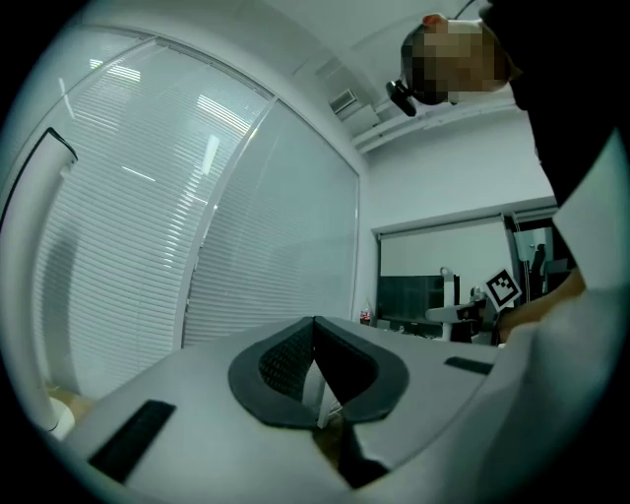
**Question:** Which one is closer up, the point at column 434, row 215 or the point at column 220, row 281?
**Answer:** In the depth comparison of the point at column 434, row 215 and the point at column 220, row 281, the closer one is the point at column 220, row 281.

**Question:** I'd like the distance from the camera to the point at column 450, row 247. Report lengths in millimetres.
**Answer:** The picture puts the point at column 450, row 247 at a depth of 1039 millimetres.

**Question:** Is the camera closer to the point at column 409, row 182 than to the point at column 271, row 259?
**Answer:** No.

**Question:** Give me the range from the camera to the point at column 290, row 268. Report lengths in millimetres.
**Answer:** Looking through the camera, the point at column 290, row 268 is about 812 millimetres away.

